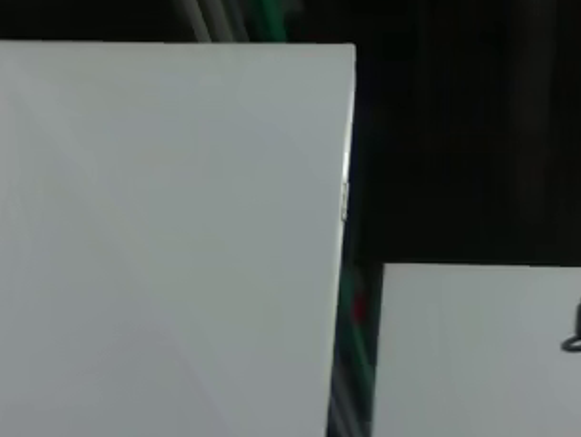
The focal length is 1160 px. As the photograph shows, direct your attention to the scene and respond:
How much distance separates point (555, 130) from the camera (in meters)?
5.049

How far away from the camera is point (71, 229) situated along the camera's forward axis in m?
1.122

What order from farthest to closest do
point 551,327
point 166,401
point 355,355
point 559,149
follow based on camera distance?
point 559,149, point 355,355, point 551,327, point 166,401

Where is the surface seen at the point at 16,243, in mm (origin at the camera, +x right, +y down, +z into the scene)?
(-267, 23, 1114)

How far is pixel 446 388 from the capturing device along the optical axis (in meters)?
1.519

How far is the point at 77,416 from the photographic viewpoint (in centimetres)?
101.6

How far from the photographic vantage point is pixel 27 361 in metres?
1.046

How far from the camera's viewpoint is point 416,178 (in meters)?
5.353

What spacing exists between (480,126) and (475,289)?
3.436 metres

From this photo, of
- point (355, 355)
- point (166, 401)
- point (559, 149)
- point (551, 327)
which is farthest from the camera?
point (559, 149)

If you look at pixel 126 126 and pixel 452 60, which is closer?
pixel 126 126

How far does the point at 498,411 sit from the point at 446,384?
0.231ft

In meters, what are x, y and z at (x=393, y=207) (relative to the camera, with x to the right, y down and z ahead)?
(0.481, -0.052, 5.596)

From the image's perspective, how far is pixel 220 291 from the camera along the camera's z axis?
1.084 m

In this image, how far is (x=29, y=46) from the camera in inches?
49.42

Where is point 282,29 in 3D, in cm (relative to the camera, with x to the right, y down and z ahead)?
(-2.8, -61.3, 384.4)

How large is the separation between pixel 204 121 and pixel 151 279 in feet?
0.631

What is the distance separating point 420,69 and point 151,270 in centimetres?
364.4

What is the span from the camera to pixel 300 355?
1048 mm

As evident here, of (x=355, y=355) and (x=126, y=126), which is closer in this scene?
(x=126, y=126)

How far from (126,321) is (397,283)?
619mm

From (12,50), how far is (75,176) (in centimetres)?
18.8

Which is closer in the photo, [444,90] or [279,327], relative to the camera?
[279,327]
